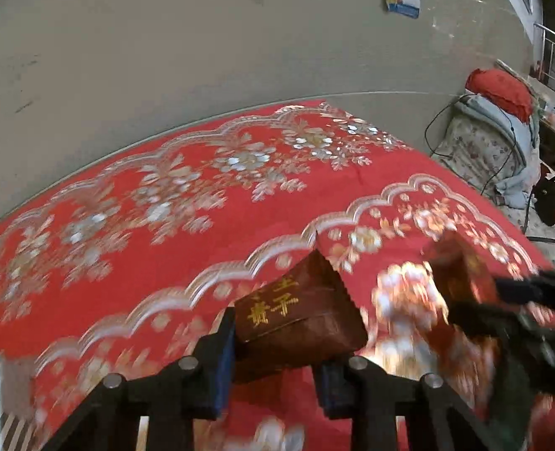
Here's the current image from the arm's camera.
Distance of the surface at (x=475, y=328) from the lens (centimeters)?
Around 9.9 cm.
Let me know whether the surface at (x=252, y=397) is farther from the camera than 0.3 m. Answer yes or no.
No
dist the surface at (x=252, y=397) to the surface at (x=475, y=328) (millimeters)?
Looks like 131 mm.
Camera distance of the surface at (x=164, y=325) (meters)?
The surface at (x=164, y=325) sits about 0.153 m away.
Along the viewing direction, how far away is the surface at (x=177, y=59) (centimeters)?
The camera is 33.8 cm from the surface at (x=177, y=59).
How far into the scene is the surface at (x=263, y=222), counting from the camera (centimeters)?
Maybe 22.5 cm.
